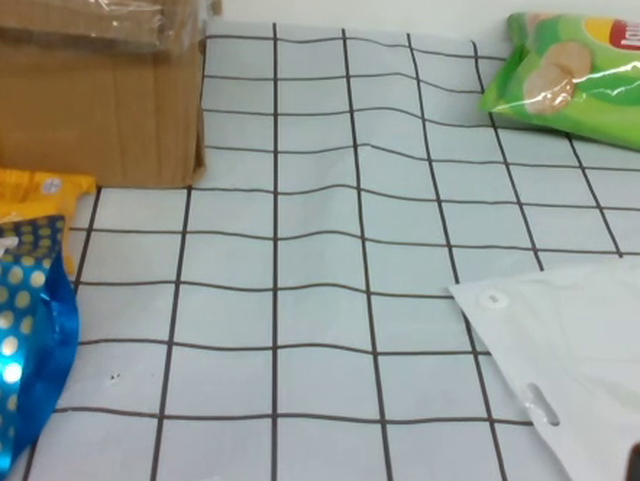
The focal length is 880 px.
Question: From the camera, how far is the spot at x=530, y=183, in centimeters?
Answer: 54 centimetres

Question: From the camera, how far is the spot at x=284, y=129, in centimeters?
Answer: 55 centimetres

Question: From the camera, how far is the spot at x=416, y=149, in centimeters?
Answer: 55 centimetres

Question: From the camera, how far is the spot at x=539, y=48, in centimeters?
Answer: 56 centimetres

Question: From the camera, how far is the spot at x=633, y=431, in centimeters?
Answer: 40 centimetres

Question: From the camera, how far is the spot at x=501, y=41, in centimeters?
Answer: 65 centimetres

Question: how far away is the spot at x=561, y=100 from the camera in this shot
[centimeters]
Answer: 55 centimetres

